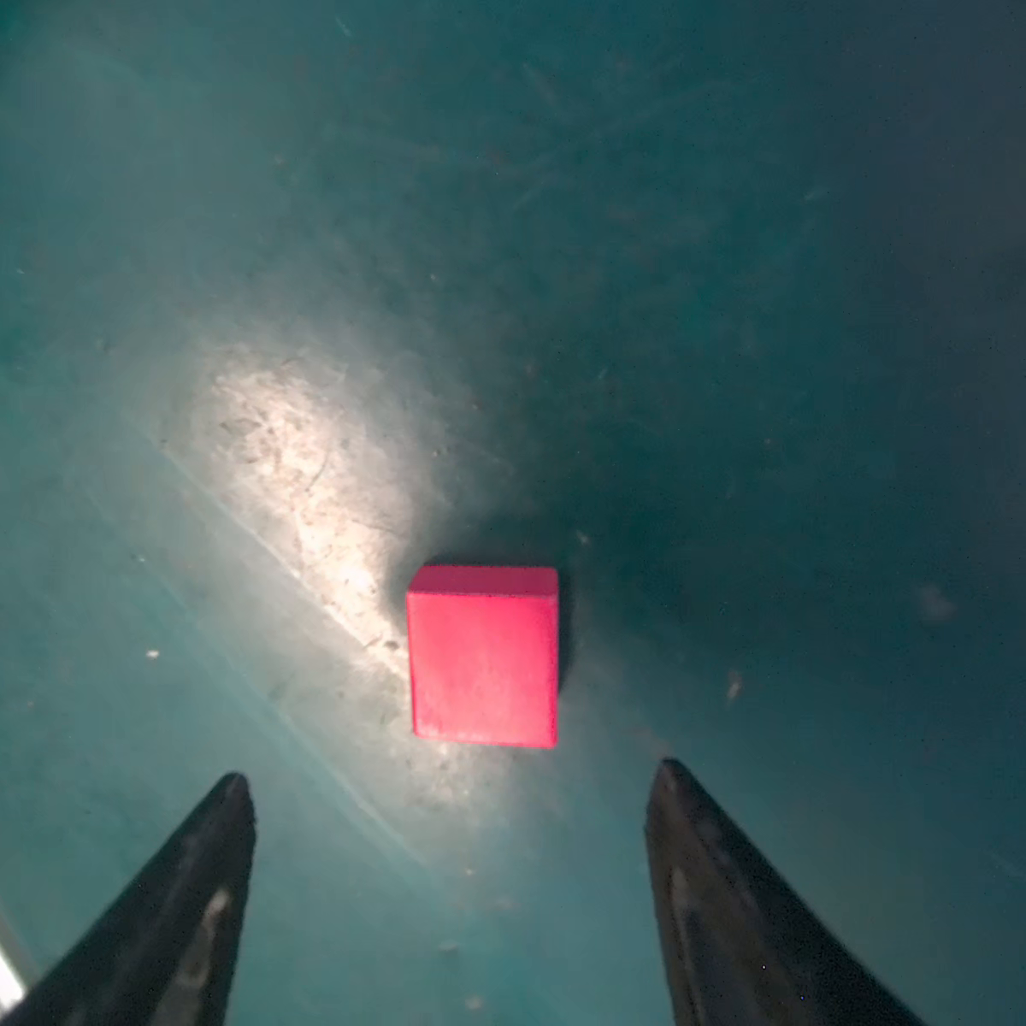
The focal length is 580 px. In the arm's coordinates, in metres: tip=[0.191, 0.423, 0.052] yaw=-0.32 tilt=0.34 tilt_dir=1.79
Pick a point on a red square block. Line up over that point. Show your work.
Red square block: pixel (483, 657)
Spot straight below the gripper: (449, 713)
Offset right in the picture ≈ 0.007 m
Offset up in the picture ≈ 0.013 m
Picture right, in the arm's axes = (cos(yaw), sin(yaw)) = (cos(-0.32), sin(-0.32)) = (0.949, -0.315)
Picture up, in the arm's axes = (-sin(yaw), cos(yaw)) = (0.315, 0.949)
Move = offset right × picture right + offset up × picture up = 0.007 × (0.949, -0.315) + 0.013 × (0.315, 0.949) = (0.011, 0.010) m
Target = tip + move = (0.191, 0.423) + (0.011, 0.010) = (0.202, 0.433) m
Distance to move = √(0.011² + 0.010²) = 0.015 m
Lined up already (within 0.02 m)? 0.015 < 0.02, so yes
